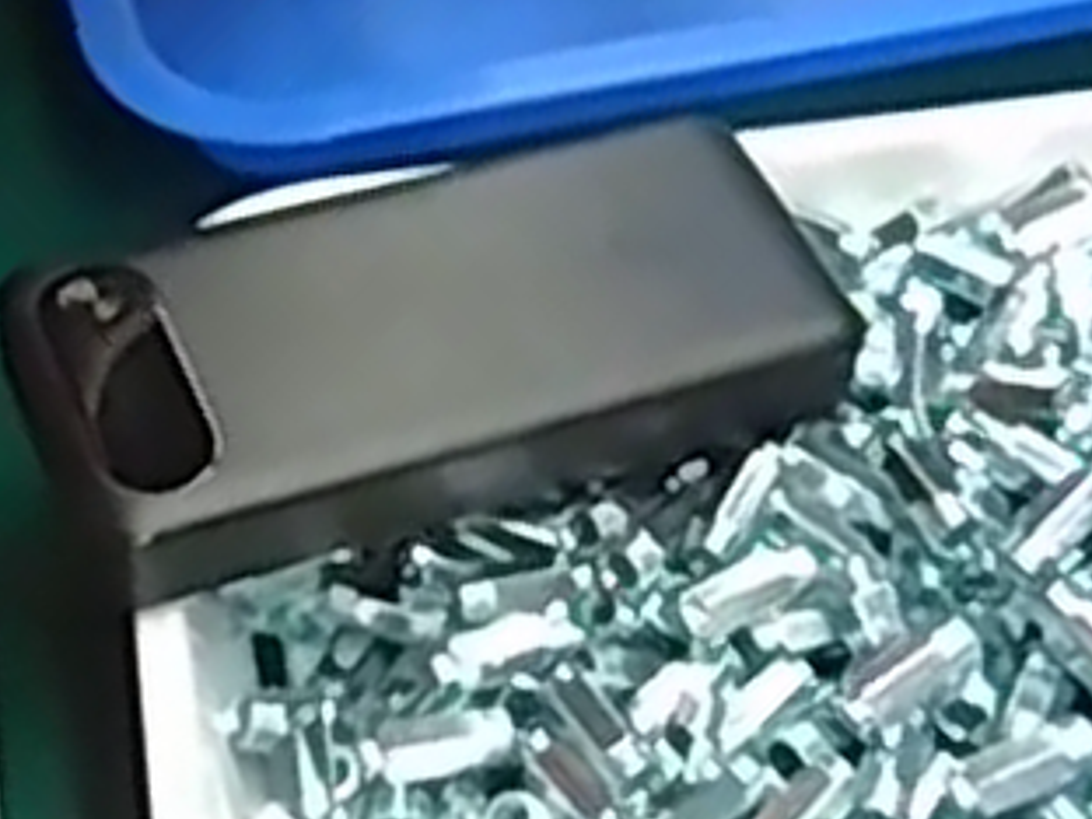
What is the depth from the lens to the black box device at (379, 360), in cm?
44.7
